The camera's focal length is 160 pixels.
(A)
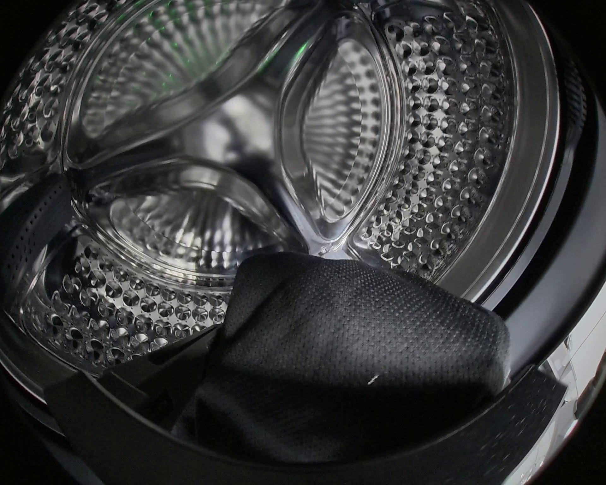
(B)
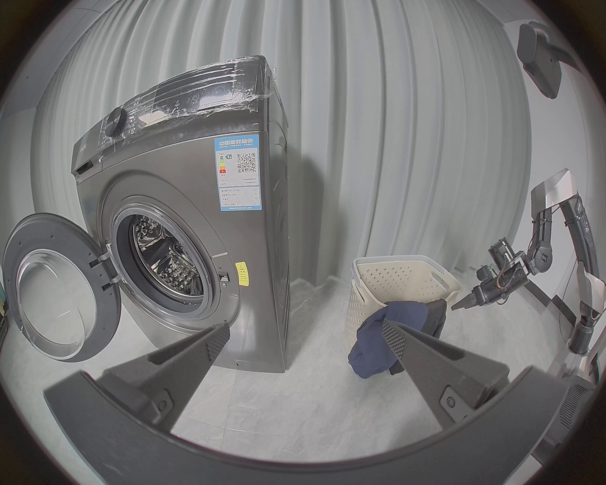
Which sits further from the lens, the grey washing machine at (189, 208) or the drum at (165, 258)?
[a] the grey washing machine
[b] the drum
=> b
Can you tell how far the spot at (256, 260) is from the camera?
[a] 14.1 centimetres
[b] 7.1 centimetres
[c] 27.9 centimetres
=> c
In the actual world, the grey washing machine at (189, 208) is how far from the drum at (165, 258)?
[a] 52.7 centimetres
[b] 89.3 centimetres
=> a
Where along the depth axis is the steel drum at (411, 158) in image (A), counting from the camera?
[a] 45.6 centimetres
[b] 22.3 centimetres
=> b
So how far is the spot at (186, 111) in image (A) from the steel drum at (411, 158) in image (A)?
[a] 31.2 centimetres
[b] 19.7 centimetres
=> a
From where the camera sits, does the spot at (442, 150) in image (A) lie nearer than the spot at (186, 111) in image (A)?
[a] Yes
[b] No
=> b
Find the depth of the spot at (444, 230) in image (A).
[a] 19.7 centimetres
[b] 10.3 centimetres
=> a
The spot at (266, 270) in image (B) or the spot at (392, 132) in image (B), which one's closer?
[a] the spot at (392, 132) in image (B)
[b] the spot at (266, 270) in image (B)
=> b
